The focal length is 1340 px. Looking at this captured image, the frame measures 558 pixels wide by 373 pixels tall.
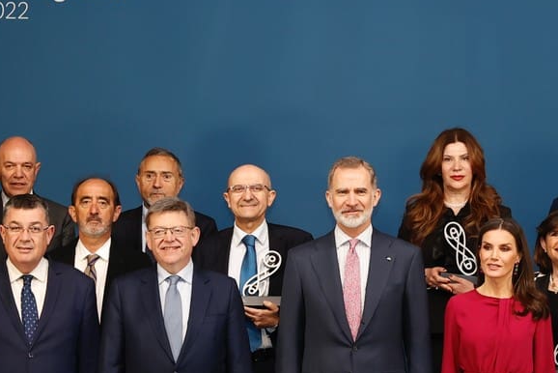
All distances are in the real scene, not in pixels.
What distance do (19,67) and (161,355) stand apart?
2.73m

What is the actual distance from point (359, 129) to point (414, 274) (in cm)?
219

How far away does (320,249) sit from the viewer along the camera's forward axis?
458cm

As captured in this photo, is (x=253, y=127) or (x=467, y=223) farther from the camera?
(x=253, y=127)

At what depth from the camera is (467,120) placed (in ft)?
21.6

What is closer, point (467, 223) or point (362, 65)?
point (467, 223)

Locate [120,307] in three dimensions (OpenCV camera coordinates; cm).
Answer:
(-52, 40, 449)

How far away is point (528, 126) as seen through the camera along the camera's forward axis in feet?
21.5

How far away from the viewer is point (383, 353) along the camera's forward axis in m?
4.49

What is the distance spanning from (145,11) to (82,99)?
531mm

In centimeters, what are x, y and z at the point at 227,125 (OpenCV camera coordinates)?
(-25, -30, 670)

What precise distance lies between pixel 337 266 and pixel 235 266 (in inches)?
24.7

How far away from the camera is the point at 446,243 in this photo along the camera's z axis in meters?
5.00

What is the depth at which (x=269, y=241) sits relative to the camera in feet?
16.6

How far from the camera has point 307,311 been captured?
4.55 metres

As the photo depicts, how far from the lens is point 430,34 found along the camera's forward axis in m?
6.62

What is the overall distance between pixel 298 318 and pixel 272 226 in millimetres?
653

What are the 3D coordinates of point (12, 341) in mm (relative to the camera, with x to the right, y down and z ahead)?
(-880, 516, 4522)

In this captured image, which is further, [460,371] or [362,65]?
[362,65]

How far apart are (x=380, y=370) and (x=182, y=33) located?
277 cm

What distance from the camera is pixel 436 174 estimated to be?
16.8 ft
